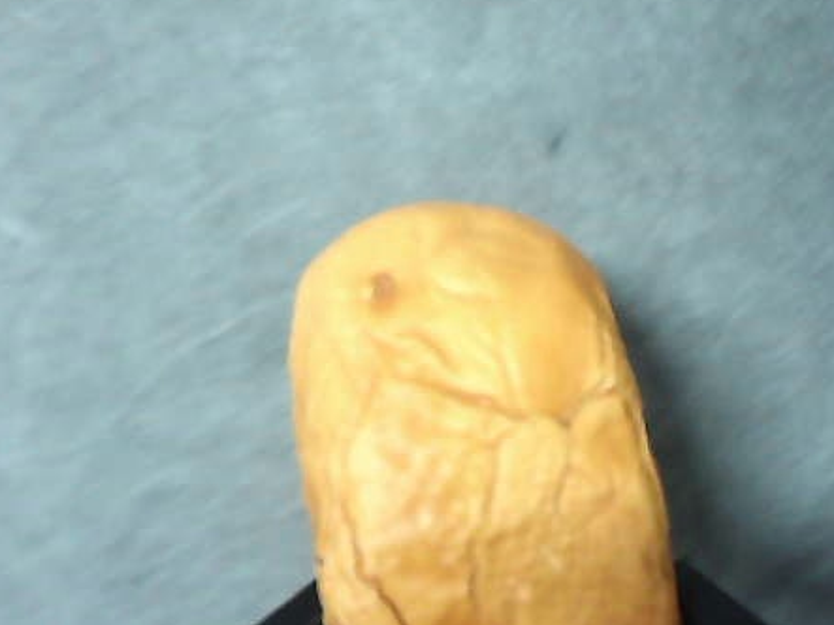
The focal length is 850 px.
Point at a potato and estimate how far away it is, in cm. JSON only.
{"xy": [488, 543], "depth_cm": 9.3}
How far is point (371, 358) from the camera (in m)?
0.099
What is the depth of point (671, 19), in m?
0.157
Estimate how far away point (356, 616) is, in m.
0.094
